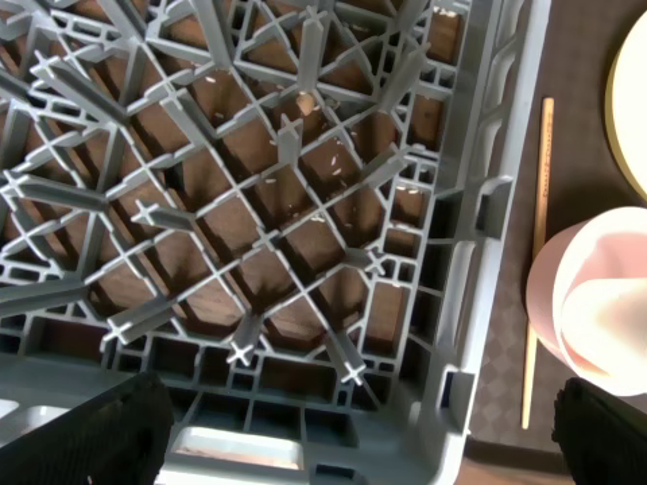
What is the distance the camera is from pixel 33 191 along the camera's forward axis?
0.678 feet

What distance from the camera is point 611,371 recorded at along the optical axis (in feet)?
0.838

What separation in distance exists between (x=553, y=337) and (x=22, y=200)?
0.327 metres

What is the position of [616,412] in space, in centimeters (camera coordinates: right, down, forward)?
(5.1, 3.0, 7.1)

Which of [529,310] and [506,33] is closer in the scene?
[506,33]

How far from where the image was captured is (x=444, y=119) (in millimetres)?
295

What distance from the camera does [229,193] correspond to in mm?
273

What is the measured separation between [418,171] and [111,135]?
0.191 meters

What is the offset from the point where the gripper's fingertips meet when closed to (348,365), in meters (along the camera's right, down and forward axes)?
(0.004, 0.024, 0.111)

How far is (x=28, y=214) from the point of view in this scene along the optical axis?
27.3cm

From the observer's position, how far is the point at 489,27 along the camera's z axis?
0.255m

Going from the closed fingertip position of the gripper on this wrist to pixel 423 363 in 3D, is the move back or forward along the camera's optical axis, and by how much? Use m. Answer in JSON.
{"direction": "forward", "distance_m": 0.163}

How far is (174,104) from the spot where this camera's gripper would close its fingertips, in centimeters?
16.0

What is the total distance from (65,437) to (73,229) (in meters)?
0.242

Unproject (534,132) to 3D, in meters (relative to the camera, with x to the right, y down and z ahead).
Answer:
(0.153, -0.080, 0.304)

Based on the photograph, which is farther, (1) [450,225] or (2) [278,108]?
(2) [278,108]

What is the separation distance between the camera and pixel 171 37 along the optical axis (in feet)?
0.934

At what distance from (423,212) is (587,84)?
0.163 metres

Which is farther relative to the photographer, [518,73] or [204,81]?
[204,81]

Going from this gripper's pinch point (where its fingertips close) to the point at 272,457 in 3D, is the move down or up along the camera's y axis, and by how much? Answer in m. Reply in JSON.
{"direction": "down", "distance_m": 0.075}

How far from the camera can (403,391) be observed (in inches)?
10.54

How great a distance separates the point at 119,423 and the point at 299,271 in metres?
0.213

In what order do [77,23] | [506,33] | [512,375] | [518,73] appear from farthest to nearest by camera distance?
[512,375] → [77,23] → [506,33] → [518,73]

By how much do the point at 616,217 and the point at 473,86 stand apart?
0.123m

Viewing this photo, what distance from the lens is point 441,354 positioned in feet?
0.751

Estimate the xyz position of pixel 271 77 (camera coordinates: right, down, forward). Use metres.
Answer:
(-0.032, -0.105, 0.283)

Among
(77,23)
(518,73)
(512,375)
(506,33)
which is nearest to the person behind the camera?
(518,73)
